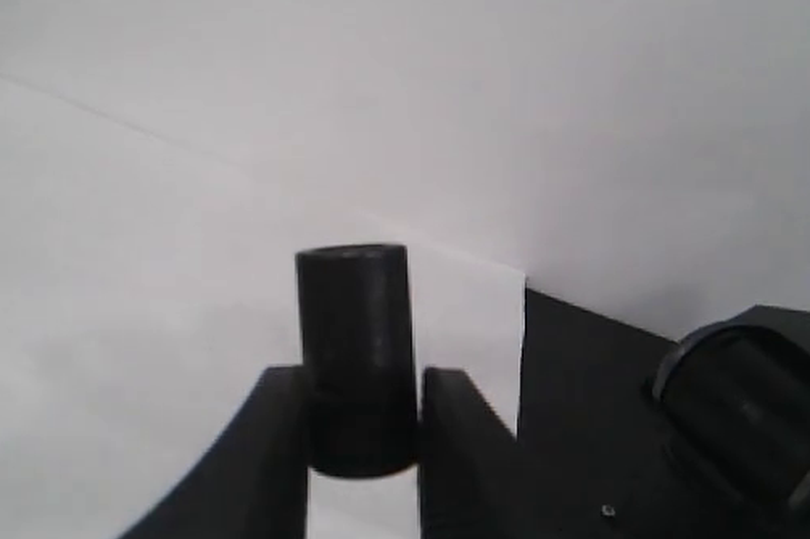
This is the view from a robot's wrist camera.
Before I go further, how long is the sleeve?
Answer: That's around 3.3 centimetres.
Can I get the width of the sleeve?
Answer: Something like 1.6 centimetres.
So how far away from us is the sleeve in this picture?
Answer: I'd say 11.5 centimetres.
